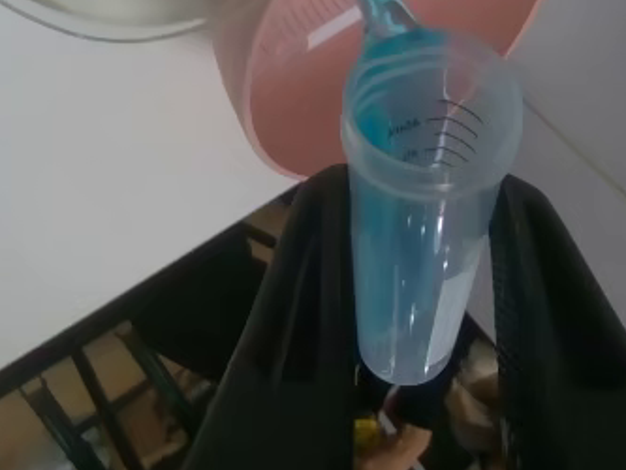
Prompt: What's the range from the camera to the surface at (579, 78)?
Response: Roughly 14.4 in from the viewpoint.

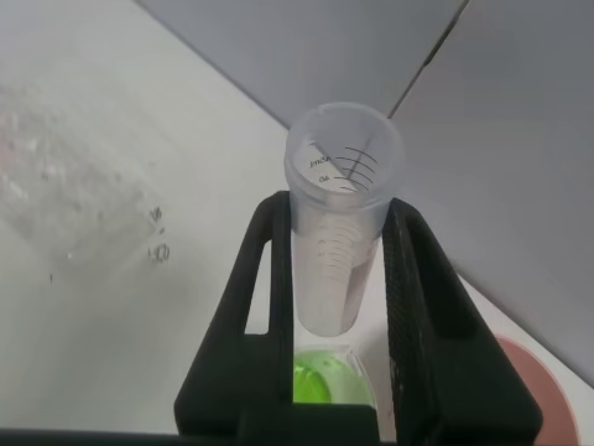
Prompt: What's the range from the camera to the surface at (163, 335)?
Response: Roughly 13.7 in from the viewpoint.

